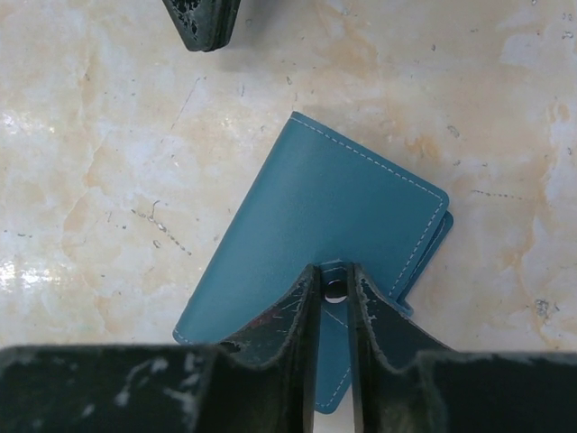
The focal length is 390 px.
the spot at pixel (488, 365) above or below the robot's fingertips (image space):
below
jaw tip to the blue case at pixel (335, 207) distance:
25 mm
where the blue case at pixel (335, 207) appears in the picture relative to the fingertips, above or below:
above
